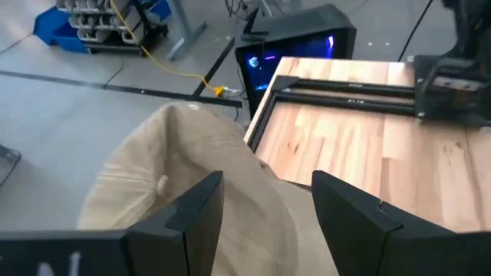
Q1. How far does the hand have to reach forward to get level with the cloth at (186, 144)?
A1. ~8.0 centimeters

Q2. Left or right: where is the cloth relative to the jaws?
A2. Left

